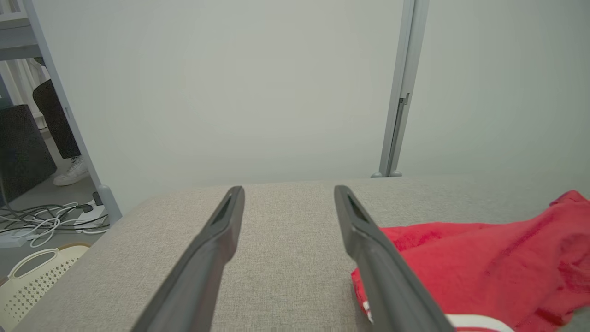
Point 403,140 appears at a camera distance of 757 millimeters.
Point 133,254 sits 304 millimeters from the camera.
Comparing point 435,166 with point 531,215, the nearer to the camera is point 531,215.
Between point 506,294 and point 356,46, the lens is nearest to point 506,294.
